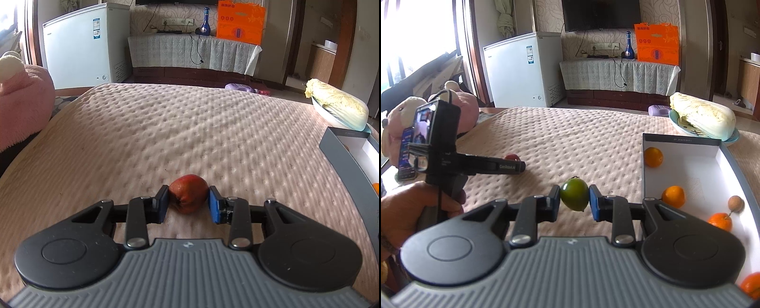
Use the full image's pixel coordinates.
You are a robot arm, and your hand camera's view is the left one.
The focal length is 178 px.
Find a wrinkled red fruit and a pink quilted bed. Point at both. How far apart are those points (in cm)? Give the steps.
Wrinkled red fruit: at (188, 197), depth ~ 13.2 cm
Pink quilted bed: at (190, 132), depth ~ 25.0 cm
Gap in the image plane ~ 5.9 cm
Depth gap = 25.0 - 13.2 = 11.8 cm
Distance = sqrt(gap in the image plane**2 + depth gap**2) = sqrt(5.9**2 + 11.8**2) = 13.2 cm
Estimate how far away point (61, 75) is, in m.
1.336
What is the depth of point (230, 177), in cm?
19.0
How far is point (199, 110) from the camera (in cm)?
30.5
